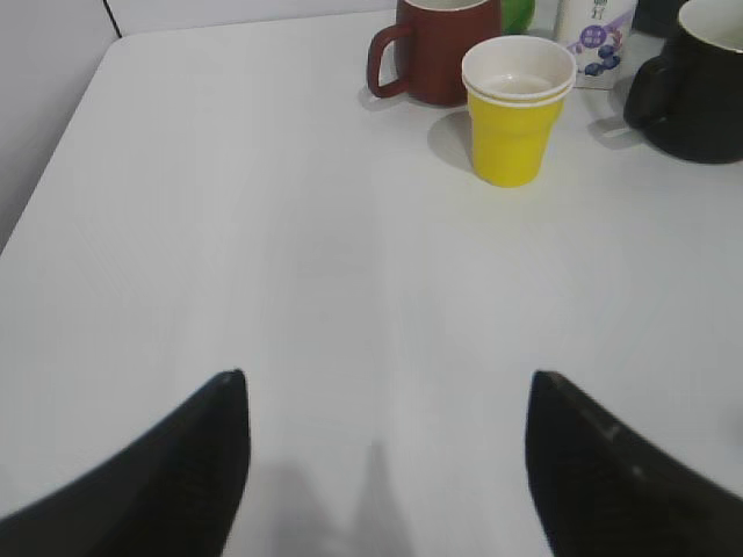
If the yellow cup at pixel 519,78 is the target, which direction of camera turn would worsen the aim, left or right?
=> Left
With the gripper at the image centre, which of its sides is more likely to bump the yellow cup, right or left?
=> Right
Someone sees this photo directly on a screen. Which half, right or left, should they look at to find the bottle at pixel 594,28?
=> Right
